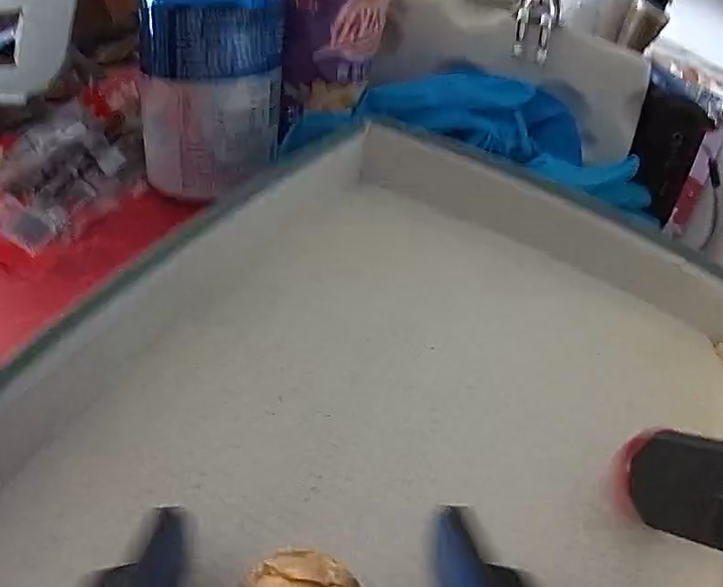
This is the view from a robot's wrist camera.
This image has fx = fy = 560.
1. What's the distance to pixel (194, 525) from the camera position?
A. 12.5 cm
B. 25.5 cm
A
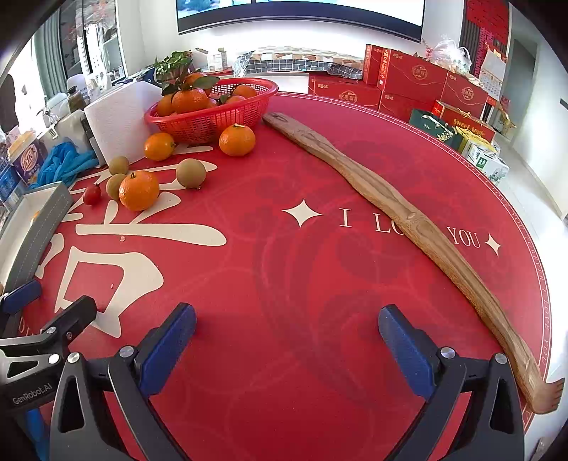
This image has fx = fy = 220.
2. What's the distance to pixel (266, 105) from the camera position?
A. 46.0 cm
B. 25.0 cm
B
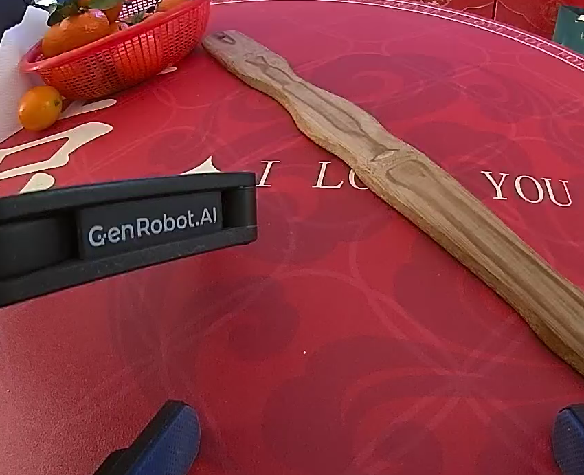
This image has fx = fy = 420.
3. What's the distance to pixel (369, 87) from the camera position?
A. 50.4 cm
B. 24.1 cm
B
